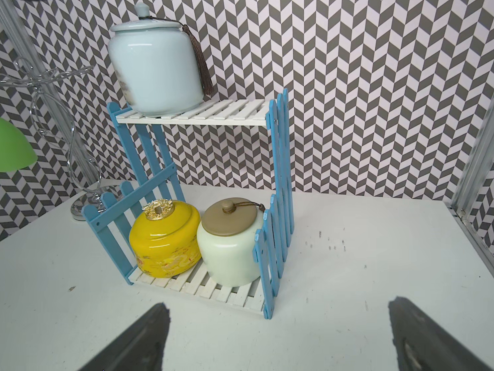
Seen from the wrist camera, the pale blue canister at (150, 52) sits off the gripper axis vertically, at 0.097 m up.
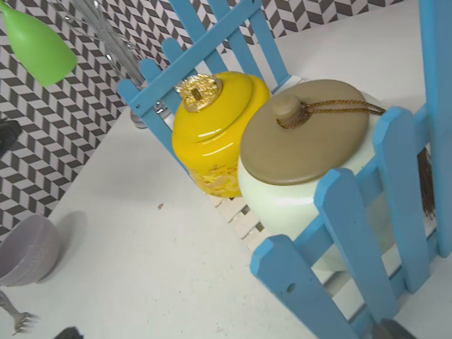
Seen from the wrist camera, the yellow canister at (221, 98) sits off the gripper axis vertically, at 0.010 m up.
